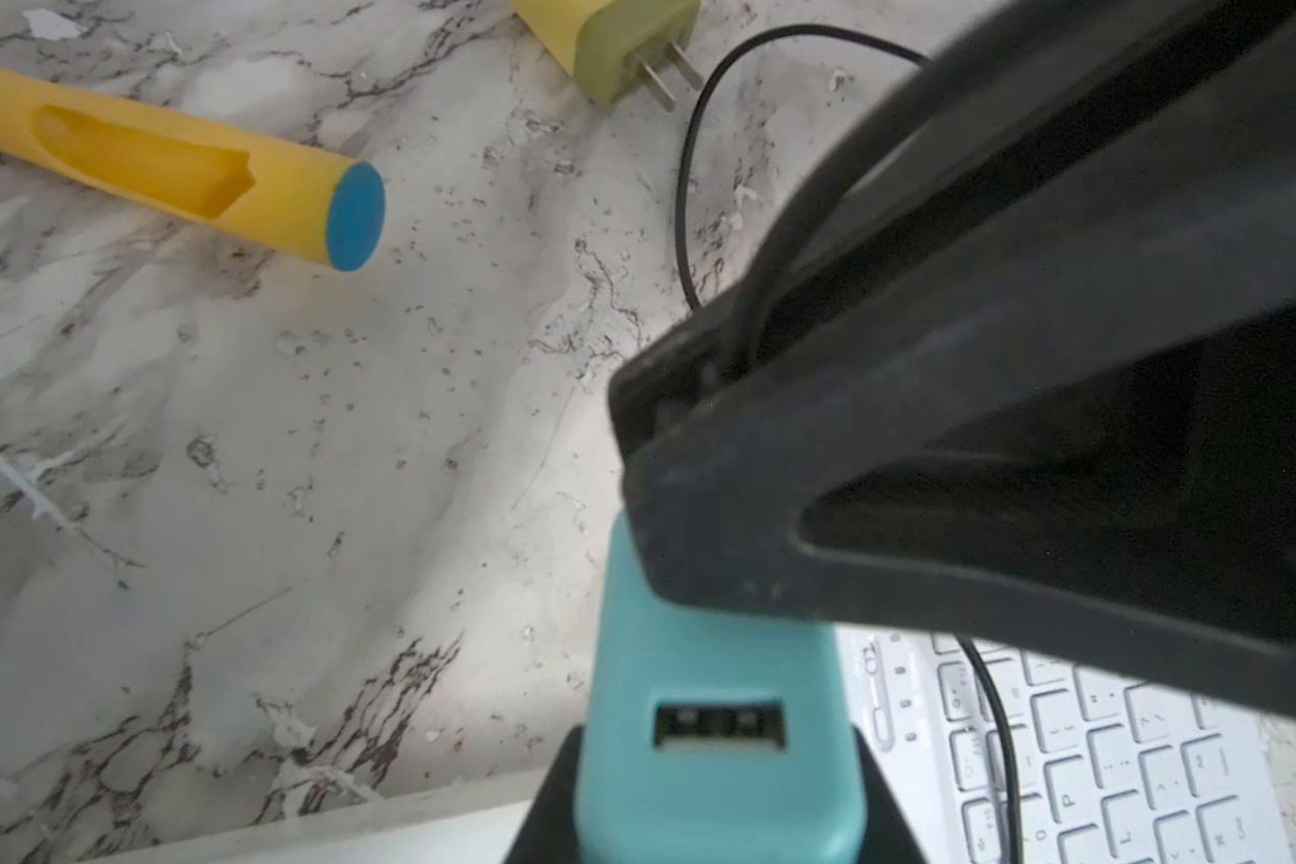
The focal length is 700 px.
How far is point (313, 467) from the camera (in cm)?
17.5
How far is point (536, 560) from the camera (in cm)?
18.4
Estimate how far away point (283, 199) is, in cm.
15.9
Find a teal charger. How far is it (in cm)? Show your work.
Pixel: (720, 815)
Edges: (583, 741), (854, 741)
Apparent size = 854 − 583 = 271 px
Actual size ≈ 2.6 cm
Depth = focal length × actual size / apparent size = 700 × 2.6 / 271 = 6.7 cm
